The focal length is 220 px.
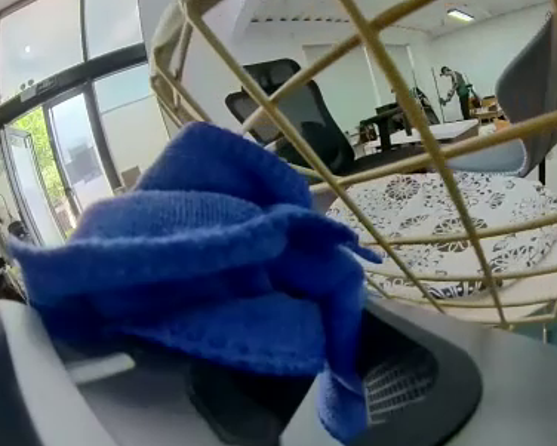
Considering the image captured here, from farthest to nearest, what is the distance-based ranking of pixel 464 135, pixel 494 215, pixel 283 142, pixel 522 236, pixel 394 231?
pixel 464 135 > pixel 283 142 > pixel 394 231 > pixel 494 215 > pixel 522 236

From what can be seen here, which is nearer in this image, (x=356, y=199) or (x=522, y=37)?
(x=356, y=199)

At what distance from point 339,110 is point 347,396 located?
169.27 inches

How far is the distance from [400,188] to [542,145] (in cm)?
43.2

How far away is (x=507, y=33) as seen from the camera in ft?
6.455

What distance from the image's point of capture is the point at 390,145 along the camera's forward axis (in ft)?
2.923

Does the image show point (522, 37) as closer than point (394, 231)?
No

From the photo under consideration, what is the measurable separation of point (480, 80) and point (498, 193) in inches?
230.25

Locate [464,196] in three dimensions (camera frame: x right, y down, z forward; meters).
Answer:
(0.356, -0.042, 0.335)

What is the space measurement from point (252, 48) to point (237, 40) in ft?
0.815

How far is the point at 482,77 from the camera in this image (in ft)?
9.818

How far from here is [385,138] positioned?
0.884 metres

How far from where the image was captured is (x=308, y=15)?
2715 mm

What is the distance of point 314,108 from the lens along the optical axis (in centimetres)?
107.5

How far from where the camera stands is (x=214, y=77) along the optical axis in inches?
110.40

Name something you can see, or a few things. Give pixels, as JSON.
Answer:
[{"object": "cloth", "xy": [205, 258]}]

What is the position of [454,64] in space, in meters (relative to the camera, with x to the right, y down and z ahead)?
(3.867, -3.650, 3.275)

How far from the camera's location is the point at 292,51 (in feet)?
9.971
